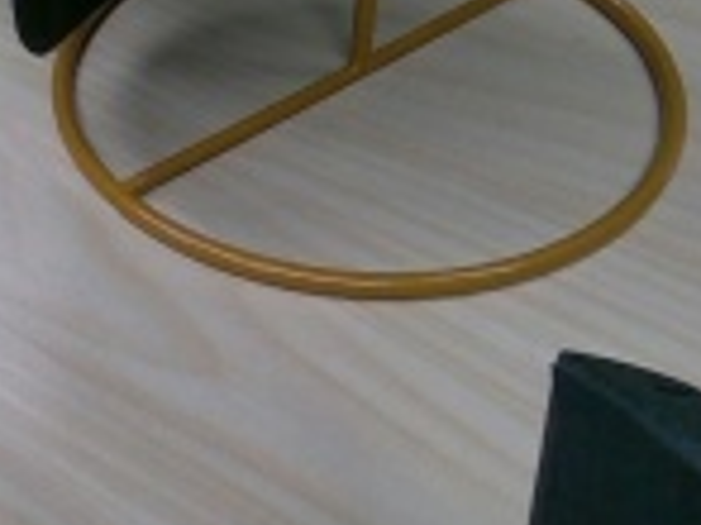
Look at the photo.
The surface at (507, 408) or the surface at (340, 16): which one is nearer the camera? -> The surface at (507, 408) is closest.
Need the closer of the surface at (2, 503) and the surface at (431, 150) to the camera. -> That's the surface at (2, 503).
Which of these is closer to the viewer: the surface at (73, 326) or the surface at (388, 16)? -> I'd say the surface at (73, 326).
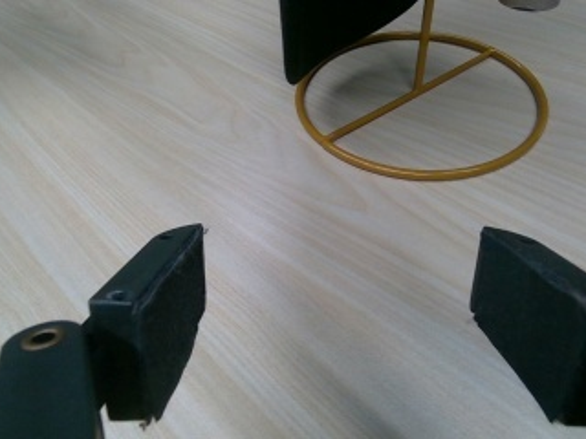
The surface at (114, 172) or the surface at (358, 247): which one is nearer the camera? -> The surface at (358, 247) is closest.
Need the closer of the surface at (319, 207) and the surface at (271, 331) to the camera. -> That's the surface at (271, 331).
Which of these is closer to the viewer: the surface at (533, 154) or the surface at (401, 331)? -> I'd say the surface at (401, 331).
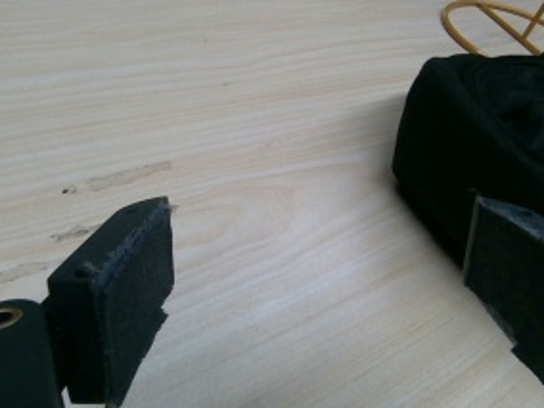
The surface at (520, 228) or the surface at (405, 242): which one is nearer the camera? -> The surface at (520, 228) is closest.
Need the closer of the surface at (317, 290) and the surface at (146, 159) to the camera. -> That's the surface at (317, 290).
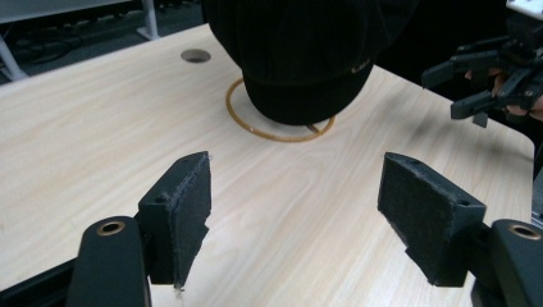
The surface at (497, 146) or the surface at (249, 26): which one is nearer the camera? -> The surface at (249, 26) is closest.
Need the closer of the surface at (218, 259) and the surface at (127, 118) to the camera. -> That's the surface at (218, 259).
